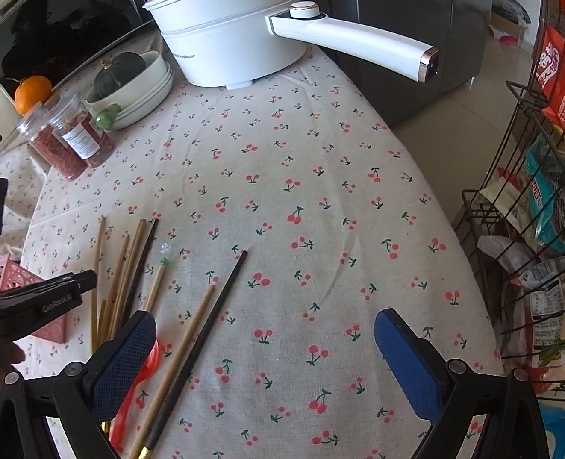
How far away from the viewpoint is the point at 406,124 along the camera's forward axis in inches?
26.27

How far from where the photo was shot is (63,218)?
11.71 inches

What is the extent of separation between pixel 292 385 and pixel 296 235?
12.0 centimetres

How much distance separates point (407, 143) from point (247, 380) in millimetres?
684

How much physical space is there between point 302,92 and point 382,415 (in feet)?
1.20

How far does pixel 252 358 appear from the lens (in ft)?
0.58

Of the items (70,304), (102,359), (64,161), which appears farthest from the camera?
(64,161)

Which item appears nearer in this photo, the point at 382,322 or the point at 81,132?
the point at 382,322

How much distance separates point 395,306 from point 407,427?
0.09 m

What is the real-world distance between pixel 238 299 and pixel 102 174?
0.30m

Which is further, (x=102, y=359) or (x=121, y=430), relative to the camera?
(x=121, y=430)

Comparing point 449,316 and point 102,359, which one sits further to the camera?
point 449,316

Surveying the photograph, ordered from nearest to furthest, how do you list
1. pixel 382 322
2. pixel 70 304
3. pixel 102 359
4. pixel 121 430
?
pixel 102 359 < pixel 382 322 < pixel 70 304 < pixel 121 430

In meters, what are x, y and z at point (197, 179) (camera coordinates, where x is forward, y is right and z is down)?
(0.278, -0.094, -0.056)

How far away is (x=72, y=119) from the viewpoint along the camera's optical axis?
0.864 feet

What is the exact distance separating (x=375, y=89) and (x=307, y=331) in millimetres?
532

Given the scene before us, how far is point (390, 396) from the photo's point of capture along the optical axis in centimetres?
14.3

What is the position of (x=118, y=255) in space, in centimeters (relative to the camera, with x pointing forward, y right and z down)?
(24.8, -18.0, 2.8)

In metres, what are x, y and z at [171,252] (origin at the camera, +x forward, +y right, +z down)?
(0.236, -0.106, 0.022)

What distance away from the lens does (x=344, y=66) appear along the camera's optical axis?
436 millimetres

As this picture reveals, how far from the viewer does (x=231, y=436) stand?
0.484 ft

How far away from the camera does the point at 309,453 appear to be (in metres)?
0.13

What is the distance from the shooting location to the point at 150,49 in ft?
1.48
